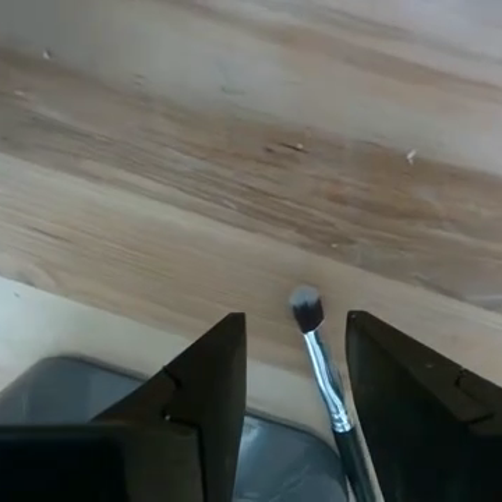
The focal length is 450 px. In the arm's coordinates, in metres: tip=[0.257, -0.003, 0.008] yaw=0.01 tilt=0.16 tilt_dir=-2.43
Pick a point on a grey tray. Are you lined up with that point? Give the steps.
Grey tray: pixel (70, 393)
Spot straight below the gripper: (305, 287)
Gap right in the picture ≈ -0.075 m
Gap up in the picture ≈ -0.039 m
Picture right, in the arm's axes = (cos(yaw), sin(yaw)) = (cos(0.01), sin(0.01)) = (1.000, 0.010)
Picture up, in the arm's axes = (-sin(yaw), cos(yaw)) = (-0.010, 1.000)
Move = gap right × picture right + gap up × picture up = -0.075 × (1.000, 0.010) + (-0.039) × (-0.010, 1.000) = (-0.075, -0.040) m
Goal = tip + move = (0.257, -0.003) + (-0.075, -0.040) = (0.182, -0.043) m
Length of the move = √((-0.075)² + (-0.040)²) = 0.085 m
Lined up (within 0.02 m)? 0.085 ≥ 0.02, so no
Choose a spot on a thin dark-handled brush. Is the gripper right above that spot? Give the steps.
Thin dark-handled brush: pixel (321, 375)
Spot straight below the gripper: (305, 287)
Gap right in the picture ≈ 0.006 m
Gap up in the picture ≈ -0.030 m
Picture right, in the arm's axes = (cos(yaw), sin(yaw)) = (cos(0.01), sin(0.01)) = (1.000, 0.010)
Picture up, in the arm's axes = (-sin(yaw), cos(yaw)) = (-0.010, 1.000)
Move = gap right × picture right + gap up × picture up = 0.006 × (1.000, 0.010) + (-0.030) × (-0.010, 1.000) = (0.006, -0.030) m
Goal = tip + move = (0.257, -0.003) + (0.006, -0.030) = (0.263, -0.033) m
Length of the move = √(0.006² + (-0.030)²) = 0.031 m
Lined up (within 0.02 m)? 0.031 ≥ 0.02, so no
